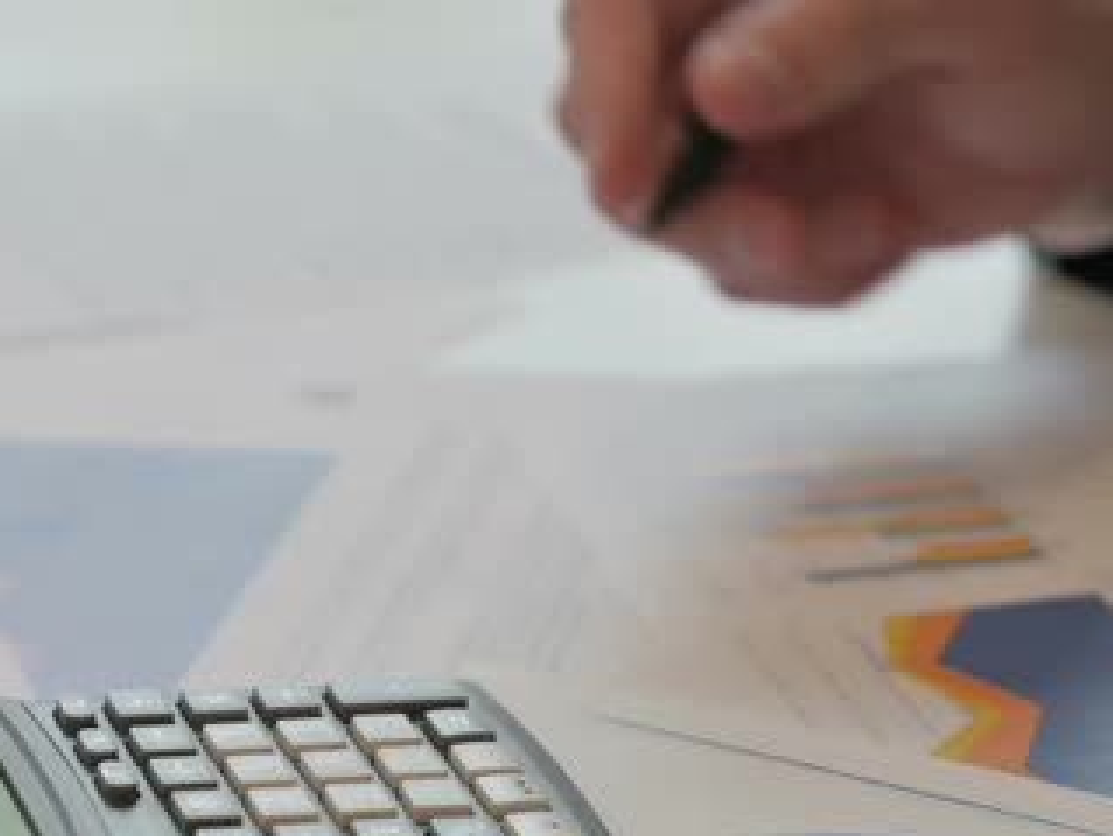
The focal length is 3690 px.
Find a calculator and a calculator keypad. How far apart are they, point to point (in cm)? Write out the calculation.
Calculator: at (194, 816), depth ≈ 61.1 cm
Calculator keypad: at (320, 774), depth ≈ 63.0 cm
Offset in the image plane ≈ 2.1 cm
Depth offset = 63.0 − 61.1 = 1.9 cm
Distance = √(offset in the image plane² + depth offset²) = √(2.1² + 1.9²) = 2.8 cm
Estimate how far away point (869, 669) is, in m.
0.718
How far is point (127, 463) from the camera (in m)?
0.815
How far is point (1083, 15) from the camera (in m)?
0.906
